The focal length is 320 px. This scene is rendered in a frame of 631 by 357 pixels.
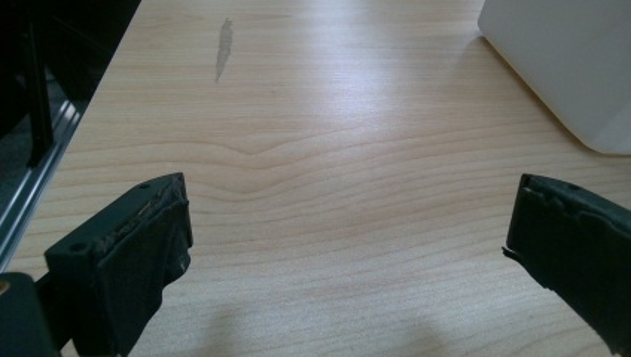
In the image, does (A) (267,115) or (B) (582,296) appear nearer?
(B) (582,296)

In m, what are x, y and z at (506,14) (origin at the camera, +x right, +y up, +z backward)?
(0.131, 0.113, -0.220)

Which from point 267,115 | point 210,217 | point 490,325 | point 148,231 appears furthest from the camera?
point 267,115

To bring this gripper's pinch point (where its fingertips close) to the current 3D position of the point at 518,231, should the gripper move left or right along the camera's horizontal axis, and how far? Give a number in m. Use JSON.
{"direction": "right", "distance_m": 0.044}

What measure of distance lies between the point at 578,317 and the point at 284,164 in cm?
13.2

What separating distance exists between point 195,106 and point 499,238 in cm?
16.9

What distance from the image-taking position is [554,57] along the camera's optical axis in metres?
0.187

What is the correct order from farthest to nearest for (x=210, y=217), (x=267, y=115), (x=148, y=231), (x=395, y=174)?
(x=267, y=115), (x=395, y=174), (x=210, y=217), (x=148, y=231)

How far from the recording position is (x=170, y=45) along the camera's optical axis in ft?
0.750

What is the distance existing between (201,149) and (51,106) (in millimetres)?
1358

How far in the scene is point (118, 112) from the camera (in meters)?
0.179

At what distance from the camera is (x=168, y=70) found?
208 mm

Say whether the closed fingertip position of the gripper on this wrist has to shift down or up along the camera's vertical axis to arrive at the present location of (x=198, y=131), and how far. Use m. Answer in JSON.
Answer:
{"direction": "up", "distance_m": 0.032}

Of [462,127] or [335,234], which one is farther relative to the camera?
[462,127]

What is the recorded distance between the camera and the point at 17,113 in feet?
3.490

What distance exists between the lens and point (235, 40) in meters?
0.238

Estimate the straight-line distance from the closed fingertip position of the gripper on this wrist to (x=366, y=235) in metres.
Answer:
0.030

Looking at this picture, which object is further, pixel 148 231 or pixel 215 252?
pixel 215 252

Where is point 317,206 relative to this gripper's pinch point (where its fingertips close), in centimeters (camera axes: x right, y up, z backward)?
(-0.9, -0.5, -3.0)

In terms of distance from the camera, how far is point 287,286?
4.70 inches

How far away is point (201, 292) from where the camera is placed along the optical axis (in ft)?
0.381

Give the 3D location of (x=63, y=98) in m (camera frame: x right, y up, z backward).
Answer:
(-0.942, 0.298, -1.195)

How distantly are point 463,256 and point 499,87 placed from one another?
140 mm

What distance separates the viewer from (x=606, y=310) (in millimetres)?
66

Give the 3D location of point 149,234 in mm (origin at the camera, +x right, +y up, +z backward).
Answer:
(-35, -12, -69)

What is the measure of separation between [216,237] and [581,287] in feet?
0.380

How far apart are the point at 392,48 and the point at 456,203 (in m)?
0.144
